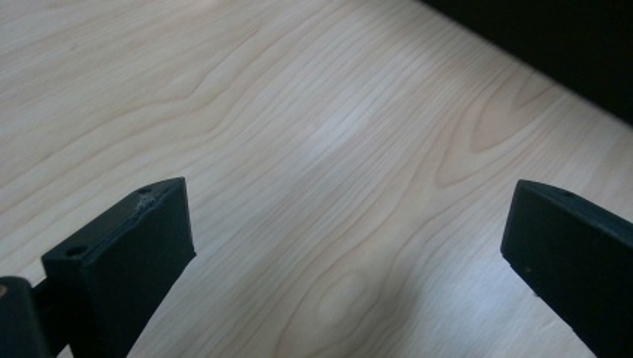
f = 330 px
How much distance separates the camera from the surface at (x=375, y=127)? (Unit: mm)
Close to 157mm.

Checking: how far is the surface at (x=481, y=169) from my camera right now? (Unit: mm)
About 149mm from the camera.

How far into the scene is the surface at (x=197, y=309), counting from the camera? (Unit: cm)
11.7cm.

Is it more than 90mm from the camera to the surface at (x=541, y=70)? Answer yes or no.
Yes.

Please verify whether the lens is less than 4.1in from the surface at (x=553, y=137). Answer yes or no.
No.

